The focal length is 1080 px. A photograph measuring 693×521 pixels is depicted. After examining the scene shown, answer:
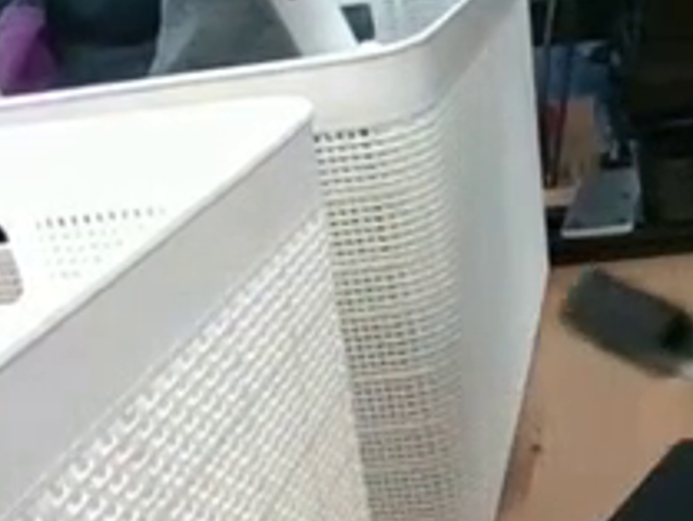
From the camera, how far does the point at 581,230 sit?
75.8 centimetres

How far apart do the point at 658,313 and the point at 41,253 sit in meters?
0.18

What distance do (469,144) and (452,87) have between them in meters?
0.04

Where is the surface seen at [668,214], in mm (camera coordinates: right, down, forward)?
(225, -34, 732)

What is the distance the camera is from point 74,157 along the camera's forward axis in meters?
0.34

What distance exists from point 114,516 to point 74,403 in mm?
25

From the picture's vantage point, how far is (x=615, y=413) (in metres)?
0.55

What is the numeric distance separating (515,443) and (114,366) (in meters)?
0.38

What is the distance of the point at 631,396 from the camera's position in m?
0.56

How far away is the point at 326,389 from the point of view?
303 mm

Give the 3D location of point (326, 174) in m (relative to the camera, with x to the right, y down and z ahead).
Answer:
(-0.005, -0.029, 0.382)

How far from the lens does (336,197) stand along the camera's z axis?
1.266ft

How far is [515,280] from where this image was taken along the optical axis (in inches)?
22.94

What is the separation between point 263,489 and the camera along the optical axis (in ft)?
0.85

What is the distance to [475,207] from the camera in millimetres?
473

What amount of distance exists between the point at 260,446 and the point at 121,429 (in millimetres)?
61

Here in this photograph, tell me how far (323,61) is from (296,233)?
0.10 metres

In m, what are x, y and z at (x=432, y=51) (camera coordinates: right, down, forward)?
(0.032, -0.075, 0.394)
